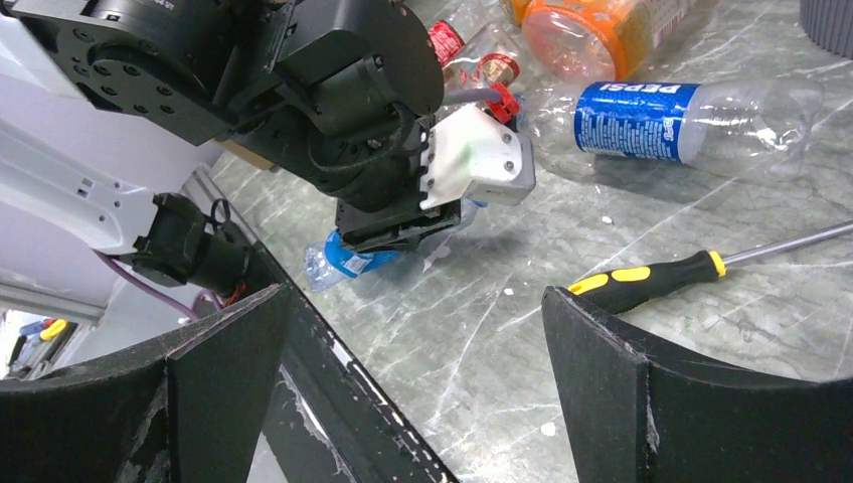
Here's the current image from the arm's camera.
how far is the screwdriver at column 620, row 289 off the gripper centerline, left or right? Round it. 13 cm to the right, roughly.
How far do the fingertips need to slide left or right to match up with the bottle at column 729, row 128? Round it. That's 18 cm to the right.
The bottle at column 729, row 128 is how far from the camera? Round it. Approximately 26 cm.
